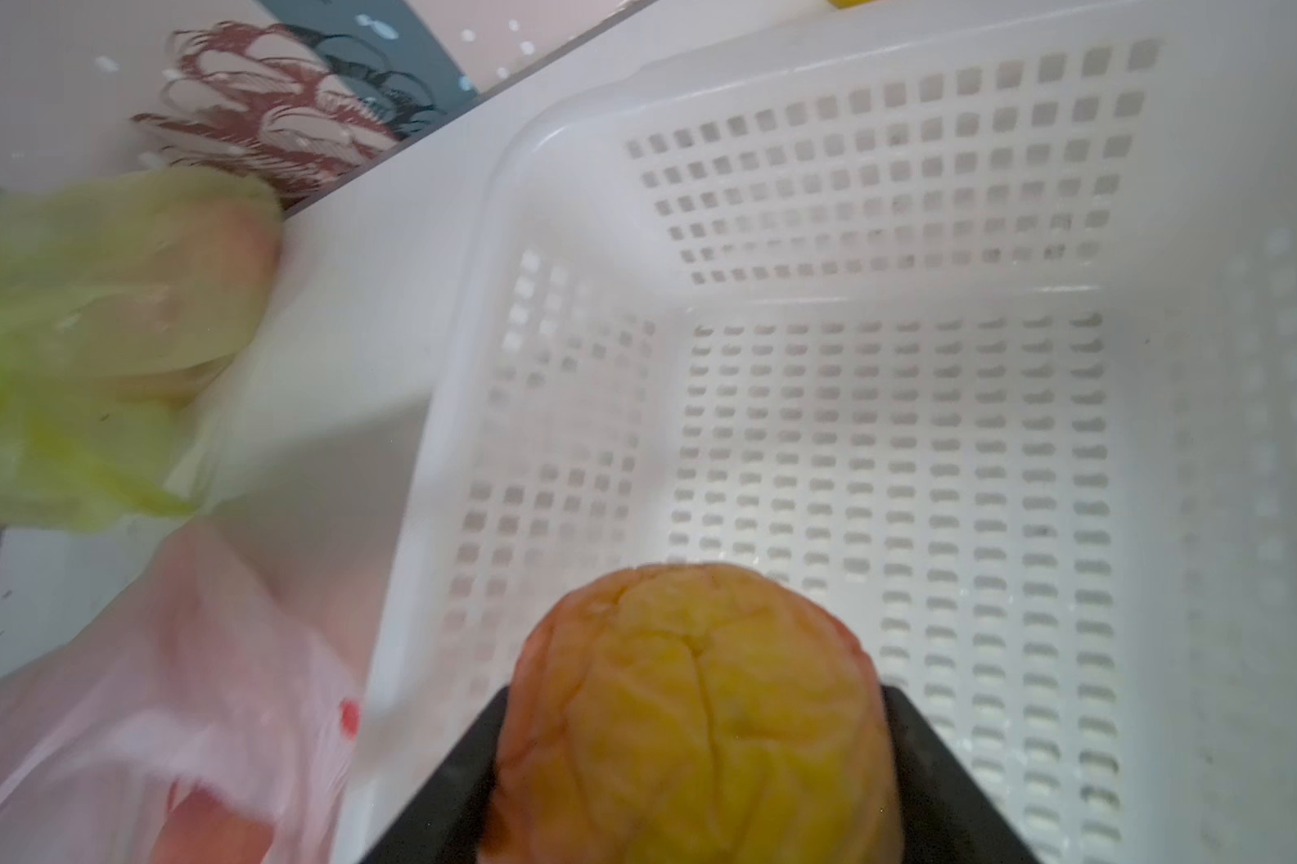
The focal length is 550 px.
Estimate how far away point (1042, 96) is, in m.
0.169
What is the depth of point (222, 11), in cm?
37.8
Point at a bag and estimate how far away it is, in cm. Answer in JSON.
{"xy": [83, 297], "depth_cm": 30.5}
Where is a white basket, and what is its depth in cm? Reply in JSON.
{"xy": [967, 308], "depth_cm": 23.0}
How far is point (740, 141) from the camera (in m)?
0.204
